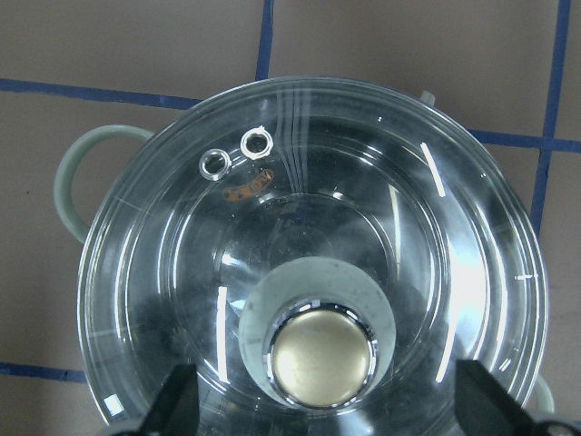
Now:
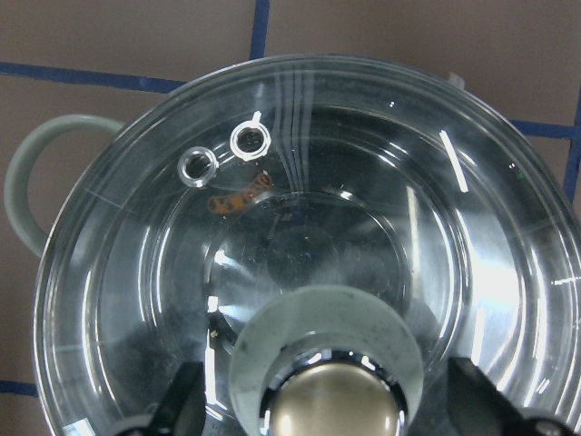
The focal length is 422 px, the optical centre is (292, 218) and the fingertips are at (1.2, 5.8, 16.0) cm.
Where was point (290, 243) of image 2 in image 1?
[290, 238]
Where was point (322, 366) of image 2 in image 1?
[312, 313]
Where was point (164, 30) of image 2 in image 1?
[181, 55]
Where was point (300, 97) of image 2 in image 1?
[298, 111]
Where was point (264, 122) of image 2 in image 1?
[268, 129]
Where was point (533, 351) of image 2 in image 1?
[496, 333]
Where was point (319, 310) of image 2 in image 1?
[310, 275]
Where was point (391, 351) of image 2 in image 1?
[369, 309]
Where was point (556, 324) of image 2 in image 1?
[515, 313]
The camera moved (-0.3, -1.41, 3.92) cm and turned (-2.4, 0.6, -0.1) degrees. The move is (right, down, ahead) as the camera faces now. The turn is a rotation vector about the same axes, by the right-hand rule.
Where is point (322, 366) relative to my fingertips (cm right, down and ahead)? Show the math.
Match in image 1: (312, 313)
Lens distortion: small
Corrected for the turn = (312, 313) rotated by (2.4, -0.6, 0.1) degrees = (307, 295)
Disparity in y = 295 - 366 = -71 px
Pixels from centre = 295 - 218 = 77 px
Depth = (focal length * move down - pixels from centre * move ahead) / disparity = (422 * (-1.41) - 77 * 3.92) / (-71) = (-595.02 - 301.84) / (-71) = -896.86 / (-71) = 12.6 cm
Right of the camera = (x - centre x) * depth / focal length = (322 - 292) * 12.6 / 422 = 0.9 cm
Down from the camera = (y - centre y) * depth / focal length = (366 - 218) * 12.6 / 422 = 4.4 cm
Offset = (right, down, depth) - fingertips = (0.9, 4.4, 12.6) - (1.2, 5.8, 16.0) = (-0.3, -1.4, -3.4) cm
Would closing now pinch that exact spot? maybe
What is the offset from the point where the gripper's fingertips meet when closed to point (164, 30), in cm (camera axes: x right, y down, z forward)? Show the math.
Match in image 1: (181, 55)
Lens distortion: small, but the parallax is too slight for a reliable depth
Depth by eye: about 30.0 cm
Right of the camera = (x - centre x) * depth / focal length = (164 - 292) * 30.0 / 422 = -9.1 cm
Down from the camera = (y - centre y) * depth / focal length = (30 - 218) * 30.0 / 422 = -13.4 cm
Offset = (right, down, depth) - fingertips = (-9.1, -13.4, 30.0) - (1.2, 5.8, 16.0) = (-10.3, -19.2, 14.0) cm
Would closing now pinch that exact spot? no
